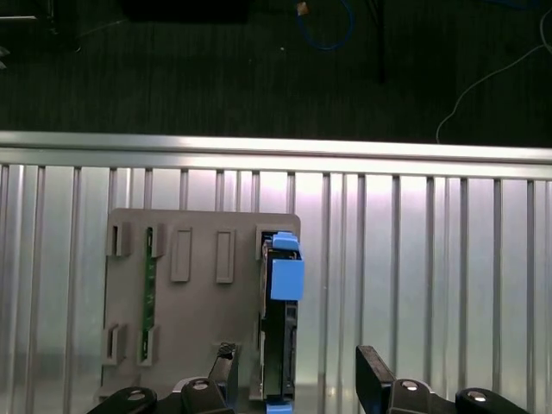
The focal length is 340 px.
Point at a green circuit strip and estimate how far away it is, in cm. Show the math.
Location: (148, 318)
Edges: (146, 357), (151, 229)
Size in the image = sqrt((151 - 146)**2 + (357 - 229)**2) = 128 px
Physical size ~ 13.1 cm
Distance = focal length * physical size / size in the image = 340 * 13.1 / 128 = 34.8 cm
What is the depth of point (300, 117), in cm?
119.9
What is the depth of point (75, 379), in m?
0.368
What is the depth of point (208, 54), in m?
1.191
